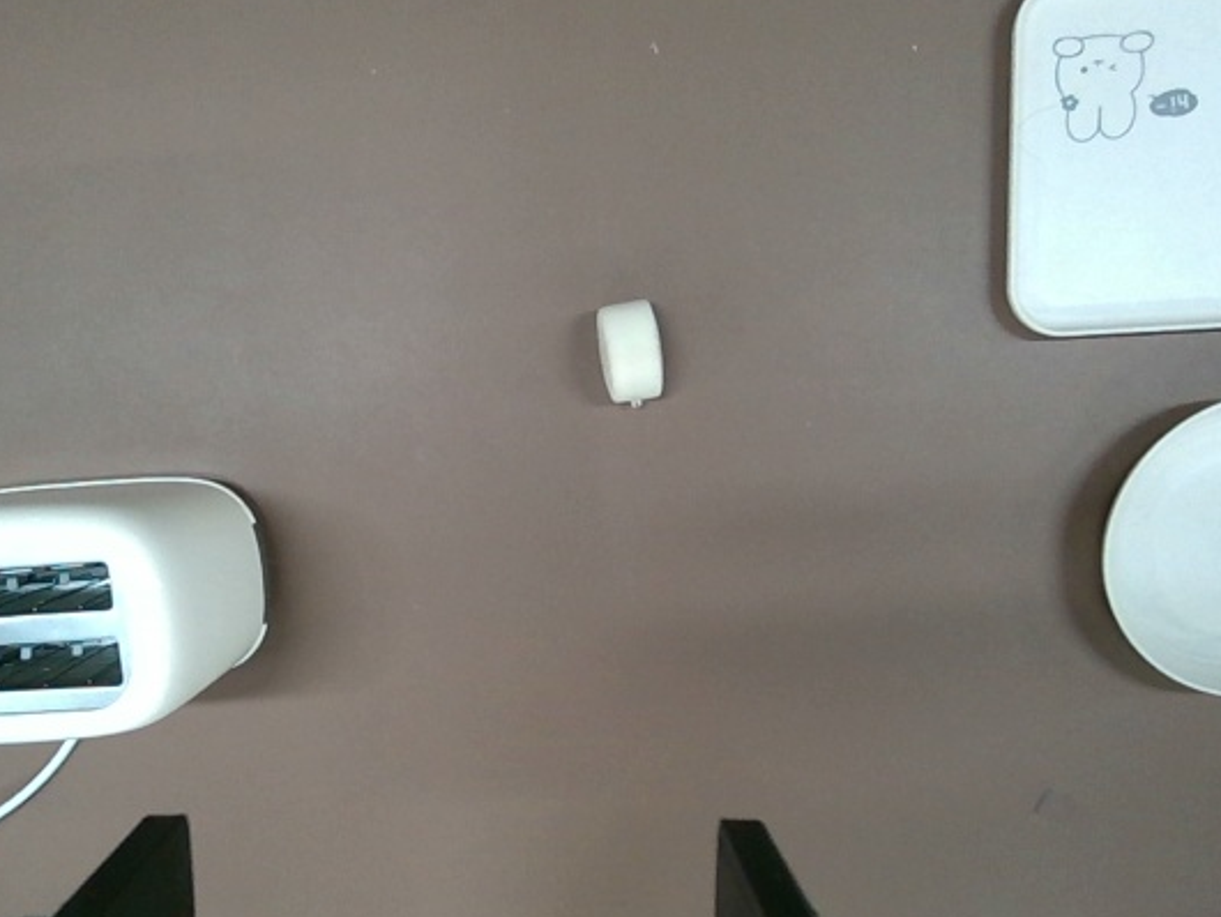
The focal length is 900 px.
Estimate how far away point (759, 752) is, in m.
0.625
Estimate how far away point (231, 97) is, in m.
0.579
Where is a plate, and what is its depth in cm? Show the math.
Position in the image: (1171, 558)
Endpoints: (1171, 432), (1171, 676)
Size in pixels = 676 - 432 = 244 px
Actual size ≈ 16.2 cm
Distance from the camera = focal length * actual size / size in pixels = 900 * 16.2 / 244 = 59.8 cm
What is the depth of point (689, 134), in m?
0.571
